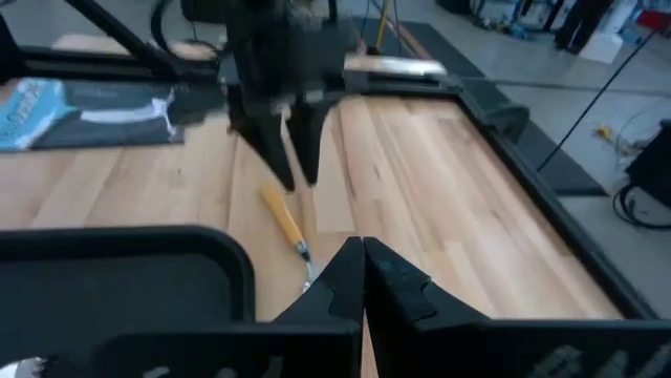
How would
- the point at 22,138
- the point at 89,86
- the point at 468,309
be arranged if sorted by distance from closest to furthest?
the point at 468,309, the point at 22,138, the point at 89,86

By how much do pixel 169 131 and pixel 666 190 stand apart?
244.1cm

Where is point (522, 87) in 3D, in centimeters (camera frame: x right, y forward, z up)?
(161.9, 289.5, 90.1)

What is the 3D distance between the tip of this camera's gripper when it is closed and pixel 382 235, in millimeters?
269

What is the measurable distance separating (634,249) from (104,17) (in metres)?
2.183

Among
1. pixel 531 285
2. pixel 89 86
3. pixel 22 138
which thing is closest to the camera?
pixel 531 285

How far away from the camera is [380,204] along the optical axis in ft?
1.343

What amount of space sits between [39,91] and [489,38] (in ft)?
13.889

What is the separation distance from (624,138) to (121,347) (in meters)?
3.256

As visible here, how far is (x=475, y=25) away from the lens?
4.040 m

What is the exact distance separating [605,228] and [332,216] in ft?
6.319

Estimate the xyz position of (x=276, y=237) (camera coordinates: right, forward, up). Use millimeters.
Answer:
(-58, 351, -46)

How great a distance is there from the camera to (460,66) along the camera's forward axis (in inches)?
119.18

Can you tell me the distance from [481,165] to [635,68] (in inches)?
179.62

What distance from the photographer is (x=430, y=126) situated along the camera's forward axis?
1.831 feet

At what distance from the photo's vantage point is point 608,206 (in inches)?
73.15

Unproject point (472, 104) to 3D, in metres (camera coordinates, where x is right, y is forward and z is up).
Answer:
(0.246, 0.602, 0.157)

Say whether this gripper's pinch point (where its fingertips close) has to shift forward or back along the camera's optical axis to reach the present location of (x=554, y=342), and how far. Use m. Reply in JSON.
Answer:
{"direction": "back", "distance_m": 0.073}

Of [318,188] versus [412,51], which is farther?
[412,51]

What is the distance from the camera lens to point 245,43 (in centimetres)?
26.3

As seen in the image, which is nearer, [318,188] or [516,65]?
[318,188]

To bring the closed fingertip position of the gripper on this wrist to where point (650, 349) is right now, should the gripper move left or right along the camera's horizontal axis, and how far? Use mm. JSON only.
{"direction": "right", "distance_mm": 23}

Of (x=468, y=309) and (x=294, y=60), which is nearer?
(x=468, y=309)

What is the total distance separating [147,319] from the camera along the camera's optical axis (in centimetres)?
27.1

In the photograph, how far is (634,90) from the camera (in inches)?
124.93

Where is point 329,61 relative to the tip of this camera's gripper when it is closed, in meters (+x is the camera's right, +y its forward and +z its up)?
(-0.013, 0.152, 0.120)

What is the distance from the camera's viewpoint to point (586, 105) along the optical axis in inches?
110.15
